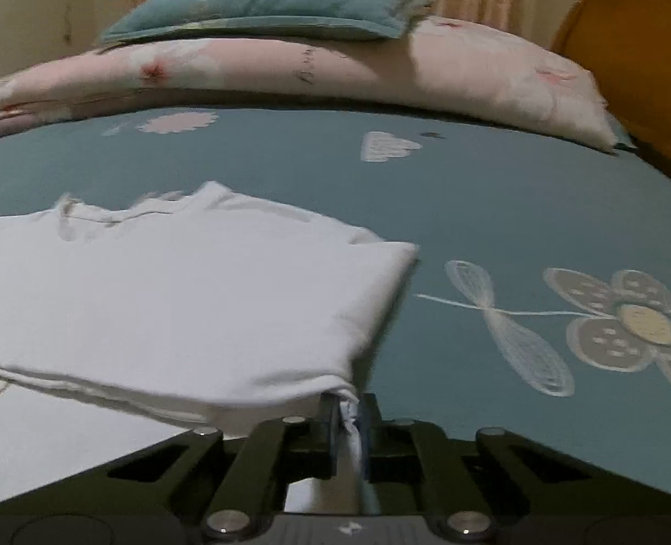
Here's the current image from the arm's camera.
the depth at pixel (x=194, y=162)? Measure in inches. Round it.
It's roughly 18 in from the lens.
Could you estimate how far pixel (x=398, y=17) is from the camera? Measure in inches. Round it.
Roughly 24 in.
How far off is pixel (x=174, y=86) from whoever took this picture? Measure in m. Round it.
0.73 m, roughly.
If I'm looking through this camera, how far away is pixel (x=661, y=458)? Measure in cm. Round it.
13 cm or so.
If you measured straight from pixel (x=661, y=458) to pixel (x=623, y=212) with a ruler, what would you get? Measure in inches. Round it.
Somewhere around 13 in.
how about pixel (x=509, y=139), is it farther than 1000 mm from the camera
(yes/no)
No
